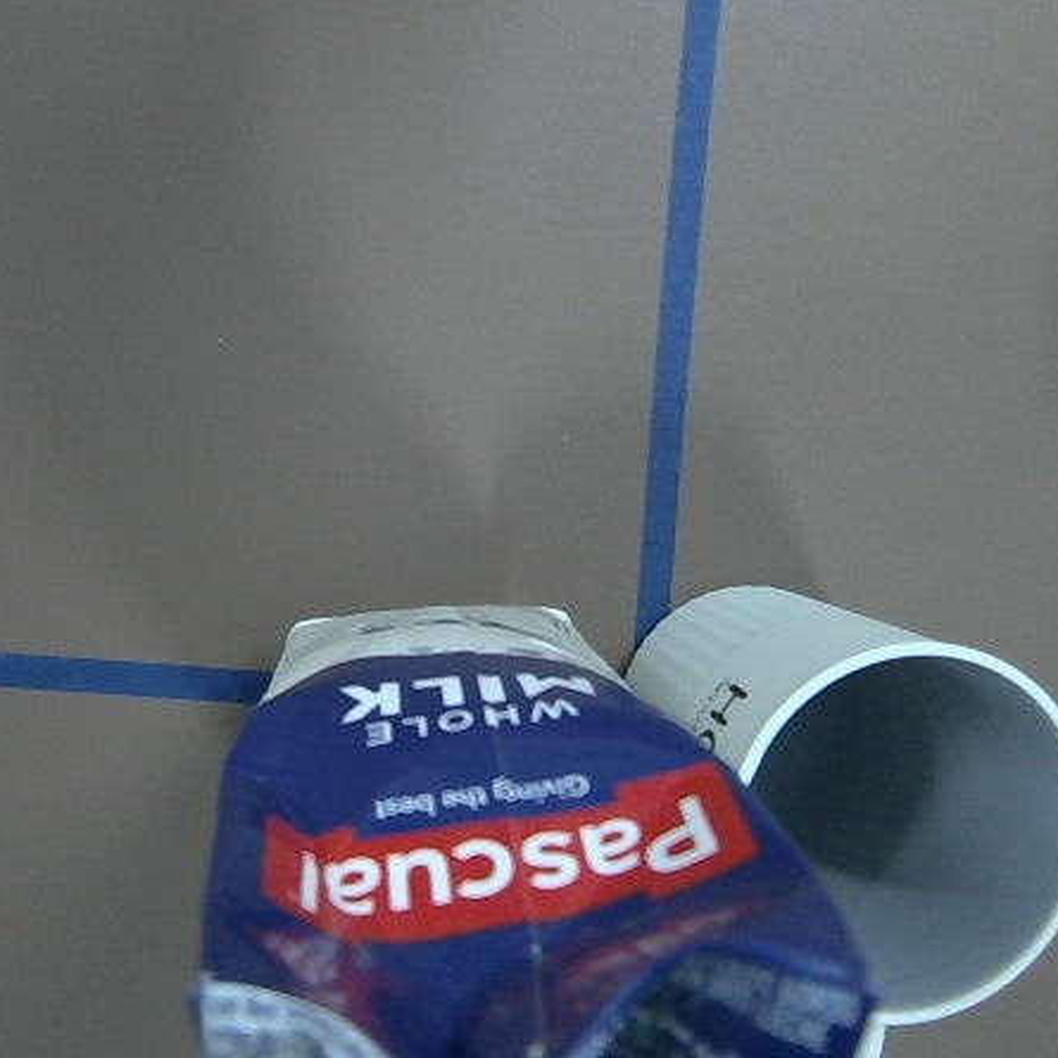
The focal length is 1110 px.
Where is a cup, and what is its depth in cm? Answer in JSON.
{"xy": [909, 754], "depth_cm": 29.7}
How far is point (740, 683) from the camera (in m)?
0.25
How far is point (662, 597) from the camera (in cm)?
32.7
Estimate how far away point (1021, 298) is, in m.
0.33
